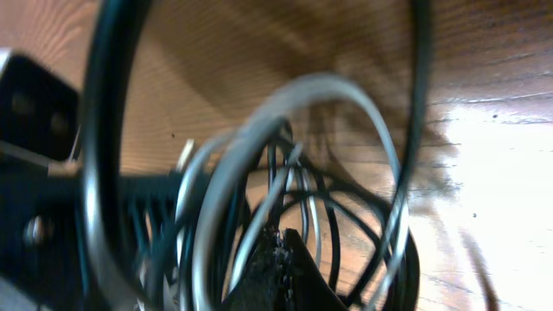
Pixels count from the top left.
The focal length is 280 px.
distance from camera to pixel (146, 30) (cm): 23.0
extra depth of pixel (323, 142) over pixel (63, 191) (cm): 7.3
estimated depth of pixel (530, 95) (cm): 10.0
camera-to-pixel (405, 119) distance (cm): 13.1
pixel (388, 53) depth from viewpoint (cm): 12.4
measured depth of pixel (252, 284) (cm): 6.5
